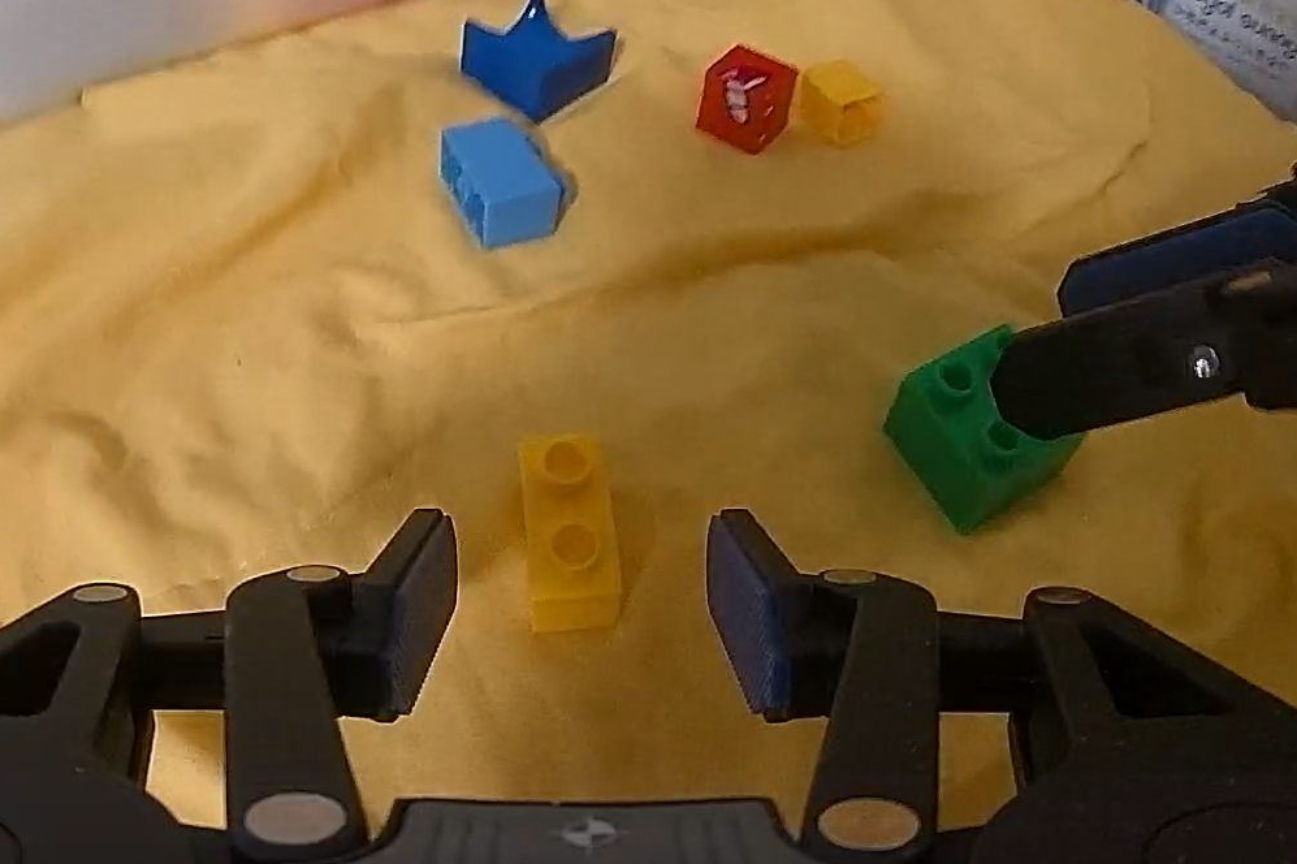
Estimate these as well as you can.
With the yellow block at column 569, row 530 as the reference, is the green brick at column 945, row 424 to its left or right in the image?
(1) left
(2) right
(2)
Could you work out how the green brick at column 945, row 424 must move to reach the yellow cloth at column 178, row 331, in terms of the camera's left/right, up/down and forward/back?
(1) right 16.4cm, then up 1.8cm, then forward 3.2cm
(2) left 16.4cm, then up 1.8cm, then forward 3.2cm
(2)
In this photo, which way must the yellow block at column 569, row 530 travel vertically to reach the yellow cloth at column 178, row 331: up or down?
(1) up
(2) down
(1)
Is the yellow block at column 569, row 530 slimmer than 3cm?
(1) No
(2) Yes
(2)
